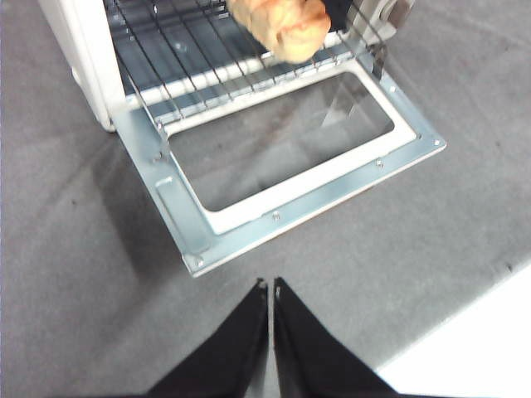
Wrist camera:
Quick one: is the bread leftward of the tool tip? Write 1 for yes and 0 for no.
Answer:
0
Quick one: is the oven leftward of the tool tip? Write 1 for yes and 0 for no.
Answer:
1
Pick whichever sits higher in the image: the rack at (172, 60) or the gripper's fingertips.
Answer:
the rack at (172, 60)
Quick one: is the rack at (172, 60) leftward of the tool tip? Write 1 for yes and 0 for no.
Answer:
1
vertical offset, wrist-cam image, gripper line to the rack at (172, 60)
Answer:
3 inches up
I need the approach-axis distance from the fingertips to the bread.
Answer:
9 inches
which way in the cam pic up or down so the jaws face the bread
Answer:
up
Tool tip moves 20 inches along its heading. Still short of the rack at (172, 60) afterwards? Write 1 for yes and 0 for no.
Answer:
0
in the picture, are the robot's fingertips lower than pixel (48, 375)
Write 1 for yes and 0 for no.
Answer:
0
